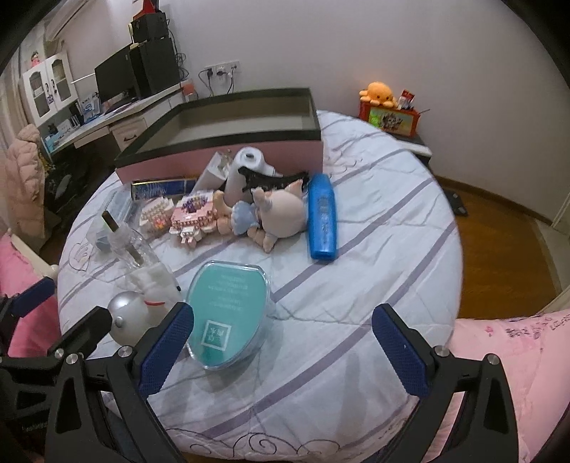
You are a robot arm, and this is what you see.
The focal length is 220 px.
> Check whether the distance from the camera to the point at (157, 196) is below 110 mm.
No.
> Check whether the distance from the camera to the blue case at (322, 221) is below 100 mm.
No.
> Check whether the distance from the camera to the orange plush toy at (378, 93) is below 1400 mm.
Yes.
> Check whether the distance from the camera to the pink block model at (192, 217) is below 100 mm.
No.
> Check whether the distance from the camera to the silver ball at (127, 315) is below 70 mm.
No.
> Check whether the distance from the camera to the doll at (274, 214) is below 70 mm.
No.
